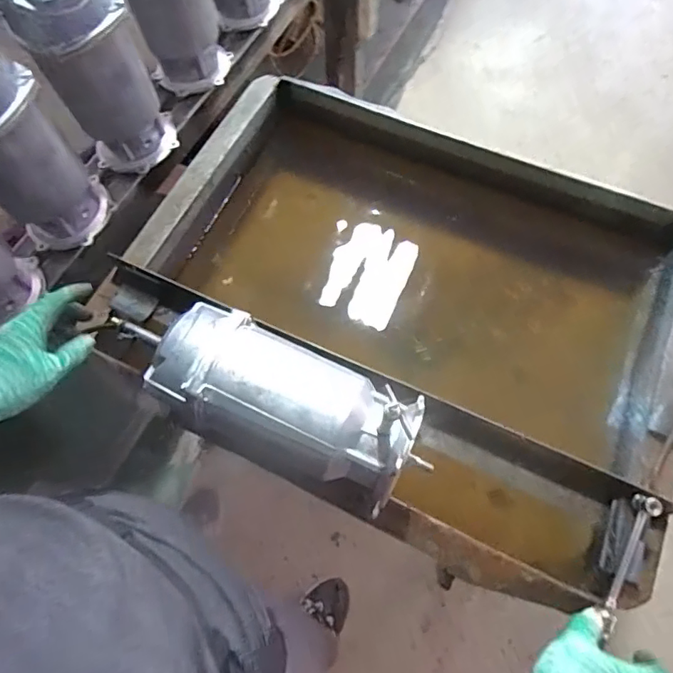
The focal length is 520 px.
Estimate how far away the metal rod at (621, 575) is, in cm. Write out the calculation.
Edge pixels: (660, 500), (602, 640)
True size ≈ 16.0 cm
Size in pixels = √((660 − 602)² + (640 − 500)²) = 152 px
Distance from the camera = focal length × true size / size in pixels = 520 × 16.0 / 152 = 54.7 cm
